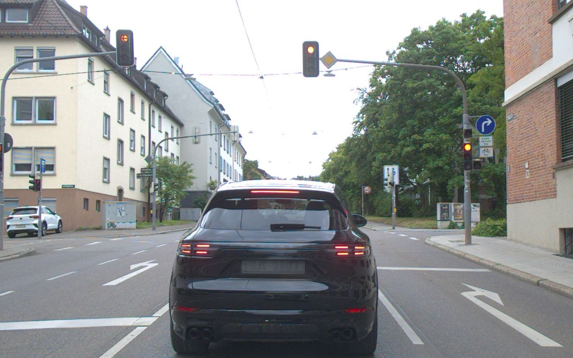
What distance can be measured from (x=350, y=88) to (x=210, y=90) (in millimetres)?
20489

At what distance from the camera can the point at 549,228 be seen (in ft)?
53.3

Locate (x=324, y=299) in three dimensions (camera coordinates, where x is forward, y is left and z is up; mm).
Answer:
(5261, -326, -979)

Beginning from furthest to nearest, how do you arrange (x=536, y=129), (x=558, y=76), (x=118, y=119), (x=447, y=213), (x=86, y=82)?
(x=118, y=119), (x=86, y=82), (x=447, y=213), (x=536, y=129), (x=558, y=76)

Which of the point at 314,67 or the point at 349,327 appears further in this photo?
the point at 314,67

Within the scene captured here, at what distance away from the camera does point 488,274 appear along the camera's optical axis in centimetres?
1281

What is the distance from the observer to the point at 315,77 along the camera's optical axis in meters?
19.3

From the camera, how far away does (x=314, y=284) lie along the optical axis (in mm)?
5525

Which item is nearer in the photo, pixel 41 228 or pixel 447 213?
pixel 41 228

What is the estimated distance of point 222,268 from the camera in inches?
213

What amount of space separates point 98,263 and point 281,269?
11668 mm

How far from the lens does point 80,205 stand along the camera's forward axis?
37938 millimetres

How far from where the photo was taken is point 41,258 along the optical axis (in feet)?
60.2

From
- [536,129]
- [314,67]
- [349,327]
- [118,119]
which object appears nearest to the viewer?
[349,327]

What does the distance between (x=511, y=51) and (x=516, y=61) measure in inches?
23.0

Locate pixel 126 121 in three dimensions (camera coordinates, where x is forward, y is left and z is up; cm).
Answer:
(4811, 1217, 413)

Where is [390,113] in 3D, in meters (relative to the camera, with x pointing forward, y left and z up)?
(44.15, -7.47, 4.49)

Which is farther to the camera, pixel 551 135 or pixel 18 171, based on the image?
pixel 18 171

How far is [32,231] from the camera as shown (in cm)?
3271

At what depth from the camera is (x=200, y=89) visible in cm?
7109

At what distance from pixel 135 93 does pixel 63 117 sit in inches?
516

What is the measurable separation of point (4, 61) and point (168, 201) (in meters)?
18.8

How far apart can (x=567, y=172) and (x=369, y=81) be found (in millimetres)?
31786
